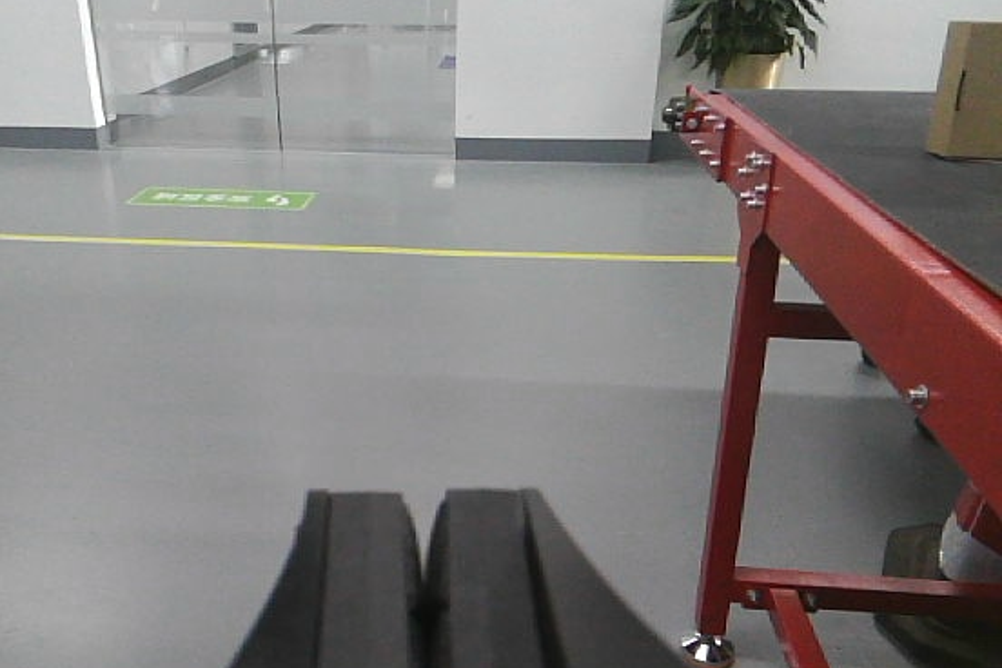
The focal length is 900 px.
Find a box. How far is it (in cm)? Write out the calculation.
Location: (968, 106)
Opposite edges: (963, 22), (963, 157)
Size in the image = 157 − 22 = 135 px
Actual size ≈ 15.6 cm
Distance from the camera = focal length × actual size / size in the image = 900 × 15.6 / 135 = 104.0 cm
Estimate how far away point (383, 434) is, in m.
1.928
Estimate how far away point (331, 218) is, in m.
3.364
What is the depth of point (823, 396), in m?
2.090
